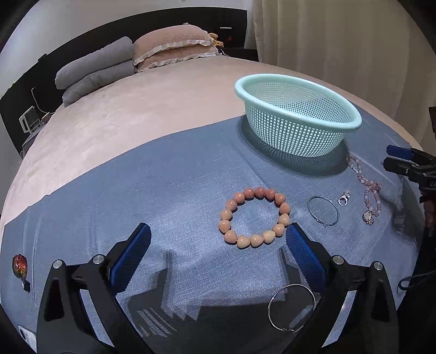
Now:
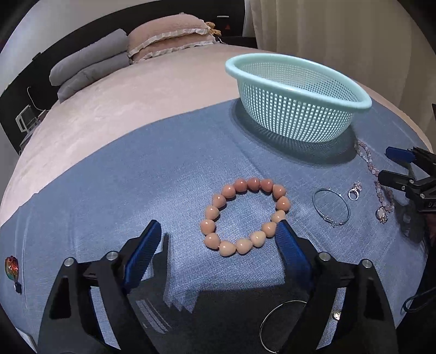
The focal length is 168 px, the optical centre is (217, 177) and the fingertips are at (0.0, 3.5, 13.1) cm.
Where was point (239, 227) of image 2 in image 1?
[248, 226]
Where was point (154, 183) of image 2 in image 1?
[172, 189]
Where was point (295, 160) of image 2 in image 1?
[293, 173]
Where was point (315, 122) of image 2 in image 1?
[311, 140]
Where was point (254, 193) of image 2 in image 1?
[259, 200]
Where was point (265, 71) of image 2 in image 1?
[268, 90]
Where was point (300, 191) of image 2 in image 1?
[297, 198]
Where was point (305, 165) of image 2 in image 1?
[302, 177]
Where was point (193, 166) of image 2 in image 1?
[207, 176]
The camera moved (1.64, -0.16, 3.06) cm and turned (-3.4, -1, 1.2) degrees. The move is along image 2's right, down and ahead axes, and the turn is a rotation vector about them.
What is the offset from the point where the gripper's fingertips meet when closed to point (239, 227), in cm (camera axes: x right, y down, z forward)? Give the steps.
Same point in image 1: (248, 226)
Lens distortion: too large to triangulate
Estimated depth ≈ 12.8 cm
Right of the camera = (x - centre x) * depth / focal length = (239 - 217) * 12.8 / 168 = 1.7 cm
Down from the camera = (y - centre y) * depth / focal length = (227 - 177) * 12.8 / 168 = 3.8 cm
From the fingertips = (right, down, depth) - fingertips = (1.7, 3.8, 12.8) - (0.0, 3.5, 13.1) = (1.7, 0.3, -0.3) cm
Between the fingers? yes
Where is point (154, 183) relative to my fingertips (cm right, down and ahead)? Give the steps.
Same point in image 1: (172, 189)
Lens distortion: too large to triangulate
Estimated depth ≈ 16.2 cm
Right of the camera ≈ -6.4 cm
Down from the camera ≈ 0.5 cm
From the fingertips = (right, down, depth) - fingertips = (-6.4, 0.5, 16.2) - (0.0, 3.5, 13.1) = (-6.4, -3.0, 3.1) cm
Between the fingers? no
